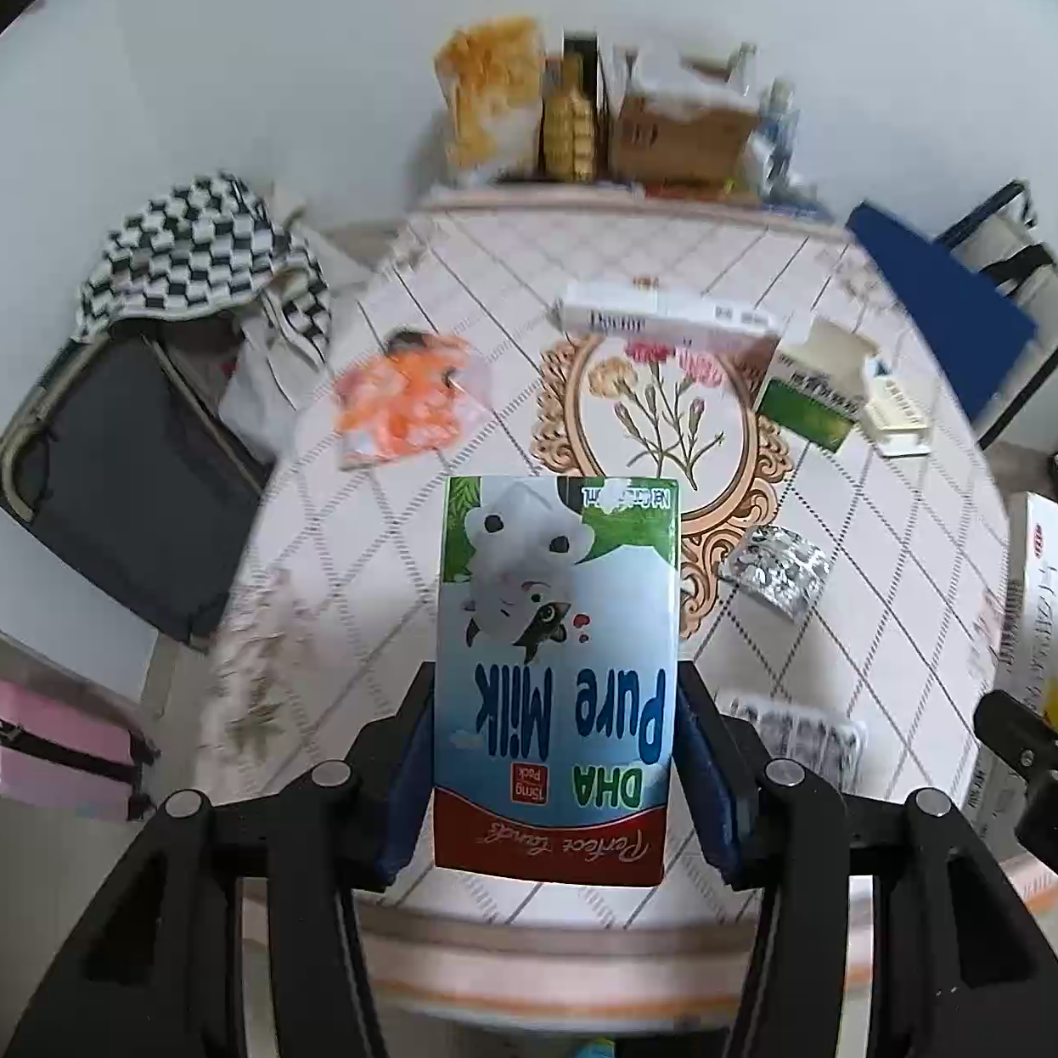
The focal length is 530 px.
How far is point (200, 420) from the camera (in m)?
0.858
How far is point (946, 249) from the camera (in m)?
0.759
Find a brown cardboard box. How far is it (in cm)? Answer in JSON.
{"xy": [678, 135], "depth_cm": 54.9}
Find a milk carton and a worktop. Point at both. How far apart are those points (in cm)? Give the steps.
Milk carton: at (554, 683), depth ≈ 9.4 cm
Worktop: at (890, 555), depth ≈ 33.9 cm
Difference across the image ≈ 25.1 cm
Depth difference = 33.9 - 9.4 = 24.5 cm
Distance = sqrt(difference across the image^2 + depth difference^2) = sqrt(25.1^2 + 24.5^2) = 35.1 cm
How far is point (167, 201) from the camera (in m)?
0.649
